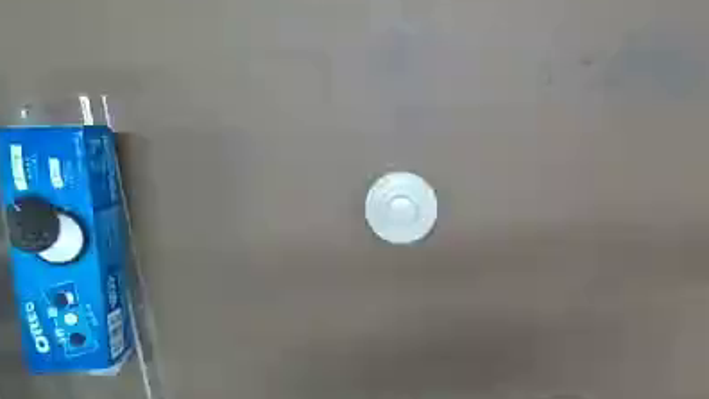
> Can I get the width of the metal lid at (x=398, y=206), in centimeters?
6.1
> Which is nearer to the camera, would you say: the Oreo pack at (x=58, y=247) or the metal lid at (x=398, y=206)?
Oreo pack
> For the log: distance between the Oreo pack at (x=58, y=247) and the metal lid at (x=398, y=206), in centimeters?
25.2
